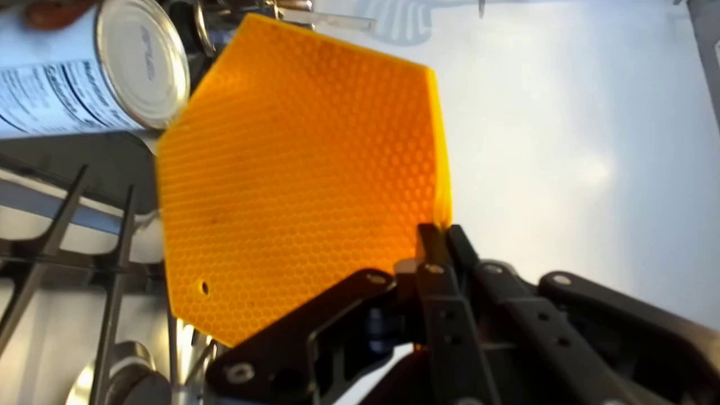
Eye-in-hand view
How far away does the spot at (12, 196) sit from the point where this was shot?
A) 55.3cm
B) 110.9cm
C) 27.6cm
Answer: C
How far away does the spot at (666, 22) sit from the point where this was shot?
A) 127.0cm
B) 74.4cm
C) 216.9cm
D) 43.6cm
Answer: B
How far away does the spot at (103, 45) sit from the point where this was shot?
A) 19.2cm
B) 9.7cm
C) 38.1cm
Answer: A
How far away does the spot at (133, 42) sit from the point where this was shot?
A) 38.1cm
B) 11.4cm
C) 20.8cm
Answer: C
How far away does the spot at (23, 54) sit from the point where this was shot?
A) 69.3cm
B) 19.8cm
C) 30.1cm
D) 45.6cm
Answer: B
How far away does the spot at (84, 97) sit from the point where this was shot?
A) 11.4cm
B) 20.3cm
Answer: B
